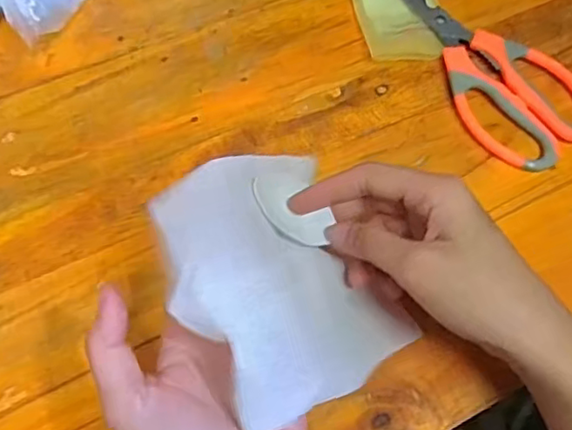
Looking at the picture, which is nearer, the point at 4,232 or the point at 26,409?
the point at 26,409

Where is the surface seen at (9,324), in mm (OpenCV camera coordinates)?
(-146, 57, 347)

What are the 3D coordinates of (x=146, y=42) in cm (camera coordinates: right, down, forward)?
(-9.4, -11.8, 42.1)

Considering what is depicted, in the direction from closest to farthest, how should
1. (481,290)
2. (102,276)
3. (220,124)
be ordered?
(481,290)
(102,276)
(220,124)

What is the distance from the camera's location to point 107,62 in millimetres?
416

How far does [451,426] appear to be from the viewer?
315mm

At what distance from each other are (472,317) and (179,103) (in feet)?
0.776

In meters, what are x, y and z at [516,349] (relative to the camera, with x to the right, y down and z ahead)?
(0.098, 0.057, 0.255)

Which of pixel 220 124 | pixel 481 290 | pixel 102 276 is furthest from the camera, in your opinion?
pixel 220 124

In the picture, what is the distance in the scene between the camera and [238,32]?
0.423 metres

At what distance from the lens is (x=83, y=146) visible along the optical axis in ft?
1.285

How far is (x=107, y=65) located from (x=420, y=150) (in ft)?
0.705

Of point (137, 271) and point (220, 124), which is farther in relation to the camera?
point (220, 124)

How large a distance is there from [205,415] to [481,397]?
148 millimetres

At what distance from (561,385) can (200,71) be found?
0.289 m

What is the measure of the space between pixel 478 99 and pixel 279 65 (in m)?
0.135

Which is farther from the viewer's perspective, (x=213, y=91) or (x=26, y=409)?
(x=213, y=91)

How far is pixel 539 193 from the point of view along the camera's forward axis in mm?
366

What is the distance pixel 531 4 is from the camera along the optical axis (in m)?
0.420

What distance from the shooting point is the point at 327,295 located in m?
0.305

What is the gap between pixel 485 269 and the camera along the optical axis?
263 mm

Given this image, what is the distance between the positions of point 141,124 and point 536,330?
0.877 feet

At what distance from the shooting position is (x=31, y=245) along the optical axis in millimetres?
366
